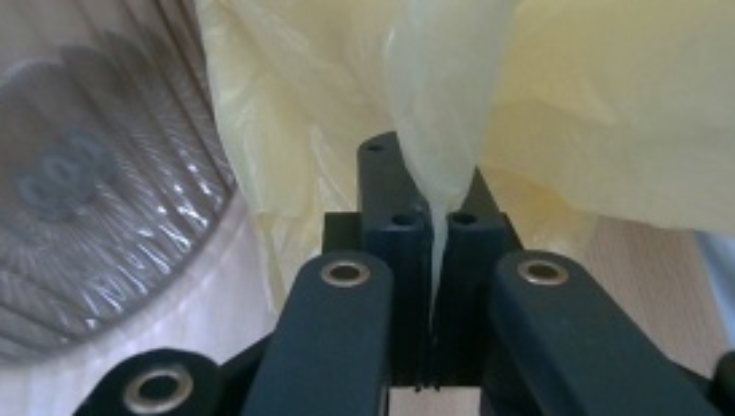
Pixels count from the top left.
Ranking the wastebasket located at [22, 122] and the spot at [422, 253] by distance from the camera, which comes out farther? the wastebasket located at [22, 122]
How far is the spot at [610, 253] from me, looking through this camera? approximately 0.198 meters
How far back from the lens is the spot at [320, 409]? approximately 0.053 meters
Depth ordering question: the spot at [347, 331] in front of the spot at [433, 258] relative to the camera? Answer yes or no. yes
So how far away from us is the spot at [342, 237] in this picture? approximately 0.090 meters
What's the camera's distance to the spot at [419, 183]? approximately 0.092 meters
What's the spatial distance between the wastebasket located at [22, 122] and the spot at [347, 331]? approximately 0.122 meters
